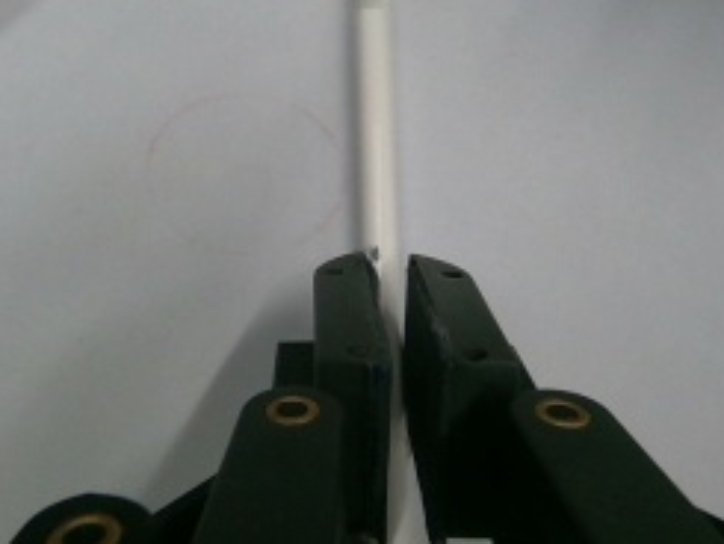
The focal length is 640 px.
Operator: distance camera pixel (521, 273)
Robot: Approximately 127 millimetres.
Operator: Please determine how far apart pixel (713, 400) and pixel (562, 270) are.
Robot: Approximately 35 millimetres.
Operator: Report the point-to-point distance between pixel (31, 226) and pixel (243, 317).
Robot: Approximately 43 millimetres.
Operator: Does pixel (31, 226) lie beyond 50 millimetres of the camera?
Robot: Yes.
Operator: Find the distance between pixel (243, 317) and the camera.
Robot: Approximately 113 millimetres.
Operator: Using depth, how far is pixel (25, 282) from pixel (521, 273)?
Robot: Approximately 92 millimetres.
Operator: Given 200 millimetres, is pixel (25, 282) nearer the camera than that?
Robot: Yes.
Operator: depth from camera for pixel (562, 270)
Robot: Approximately 128 millimetres.
